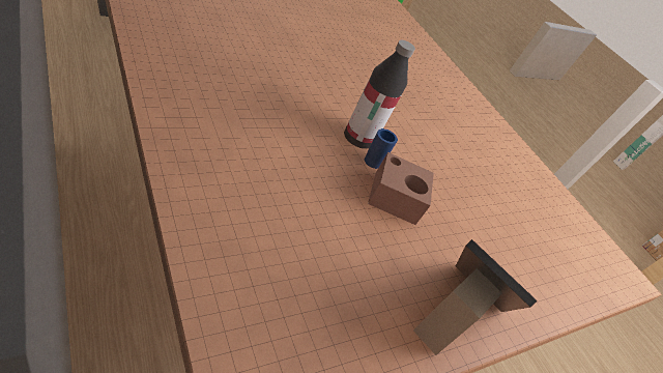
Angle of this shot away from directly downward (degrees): 48°
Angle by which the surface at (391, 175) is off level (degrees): 0°
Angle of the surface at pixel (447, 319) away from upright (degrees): 0°
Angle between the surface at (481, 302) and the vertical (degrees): 90°
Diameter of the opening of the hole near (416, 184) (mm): 44 mm
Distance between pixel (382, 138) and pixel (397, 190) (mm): 133 mm
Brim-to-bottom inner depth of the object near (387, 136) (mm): 61 mm
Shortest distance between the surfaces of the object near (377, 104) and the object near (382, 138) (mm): 15 mm
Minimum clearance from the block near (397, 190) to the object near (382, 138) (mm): 7 mm
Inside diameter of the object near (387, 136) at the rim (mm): 30 mm
